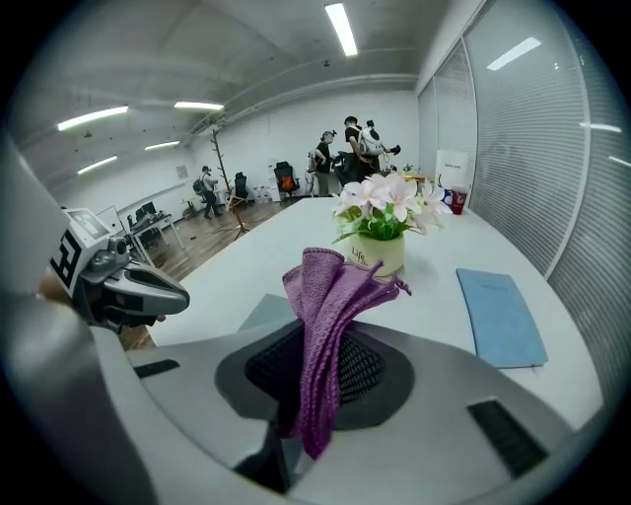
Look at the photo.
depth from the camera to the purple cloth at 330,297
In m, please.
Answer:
About 0.10 meters
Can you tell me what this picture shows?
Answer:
A wide-angle view of an office with a purple cloth in the foreground, a white table holding a pot of flowers and a blue folder-like item, and several people in the background.
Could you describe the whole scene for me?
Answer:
A fisheye camera looks across a long white table with pale pink flowers in a pot and a flat blue item that looks like a folder or notebook, while a purple cloth hangs in front. A black-and-white patterned marker is on a device at the left, and glass panels with blinds run along the right. Further back, people stand around a bright room with desks, office chairs and a coat stand.
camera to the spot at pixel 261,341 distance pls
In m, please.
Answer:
About 0.07 meters
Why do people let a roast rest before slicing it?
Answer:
Resting helps the meat hold on to its juices when it is cut.
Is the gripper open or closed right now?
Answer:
It isn't clear from this view whether the gripper is open or closed.
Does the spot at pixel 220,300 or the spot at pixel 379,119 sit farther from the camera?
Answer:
The spot at pixel 379,119
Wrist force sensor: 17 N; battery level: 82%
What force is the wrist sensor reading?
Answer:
17 N
